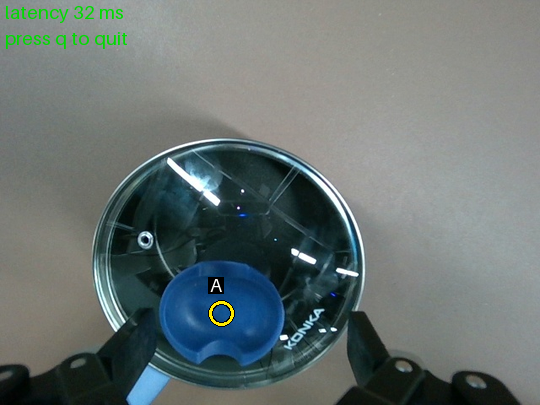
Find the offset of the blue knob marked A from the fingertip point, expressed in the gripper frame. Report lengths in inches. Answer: 0.6 left, 0.4 up, 0.1 back
